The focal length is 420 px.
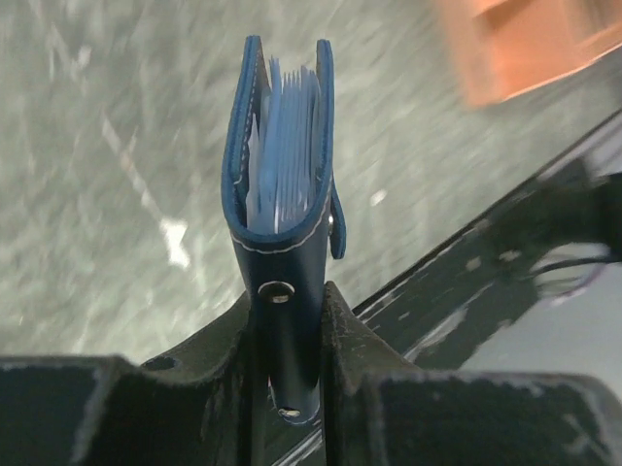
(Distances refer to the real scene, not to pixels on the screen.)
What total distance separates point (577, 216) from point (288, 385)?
419mm

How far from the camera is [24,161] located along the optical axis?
0.26 meters

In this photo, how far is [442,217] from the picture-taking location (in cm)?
41.1

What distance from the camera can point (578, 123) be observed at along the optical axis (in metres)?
0.52

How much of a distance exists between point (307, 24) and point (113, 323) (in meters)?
0.27

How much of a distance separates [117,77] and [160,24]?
0.162 feet

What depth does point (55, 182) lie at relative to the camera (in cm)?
26.4

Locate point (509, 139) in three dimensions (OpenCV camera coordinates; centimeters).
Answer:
(21.8, -10.3, 45.6)

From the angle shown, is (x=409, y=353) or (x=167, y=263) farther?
(x=409, y=353)

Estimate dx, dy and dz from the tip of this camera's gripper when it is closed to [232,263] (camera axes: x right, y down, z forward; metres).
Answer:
(-0.054, 0.005, 0.166)

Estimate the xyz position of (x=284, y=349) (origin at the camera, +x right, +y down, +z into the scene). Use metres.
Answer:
(-0.006, 0.027, 0.096)

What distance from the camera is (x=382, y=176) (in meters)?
0.38

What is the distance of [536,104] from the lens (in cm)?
47.7

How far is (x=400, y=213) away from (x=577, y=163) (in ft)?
0.94

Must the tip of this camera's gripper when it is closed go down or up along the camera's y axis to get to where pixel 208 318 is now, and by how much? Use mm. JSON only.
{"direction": "down", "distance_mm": 44}

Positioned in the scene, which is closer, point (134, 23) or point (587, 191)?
point (134, 23)

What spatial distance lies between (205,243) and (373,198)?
0.15 metres

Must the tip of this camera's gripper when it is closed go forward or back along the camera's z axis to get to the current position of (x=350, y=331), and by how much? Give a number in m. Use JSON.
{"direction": "back", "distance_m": 0.056}

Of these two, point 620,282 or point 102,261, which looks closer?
point 102,261

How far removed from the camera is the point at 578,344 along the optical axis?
1.687 ft

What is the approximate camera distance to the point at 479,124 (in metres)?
0.43

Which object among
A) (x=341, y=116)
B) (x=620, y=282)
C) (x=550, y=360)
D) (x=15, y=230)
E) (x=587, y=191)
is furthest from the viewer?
(x=620, y=282)

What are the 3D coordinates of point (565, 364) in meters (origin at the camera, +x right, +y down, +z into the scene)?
(0.310, 0.160, 0.501)

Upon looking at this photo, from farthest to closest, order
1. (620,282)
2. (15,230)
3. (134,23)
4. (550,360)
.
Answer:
(620,282) > (550,360) > (134,23) > (15,230)

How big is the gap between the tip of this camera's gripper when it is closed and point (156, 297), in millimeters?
177

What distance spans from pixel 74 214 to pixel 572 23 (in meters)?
0.43

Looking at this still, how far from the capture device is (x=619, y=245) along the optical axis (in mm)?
374
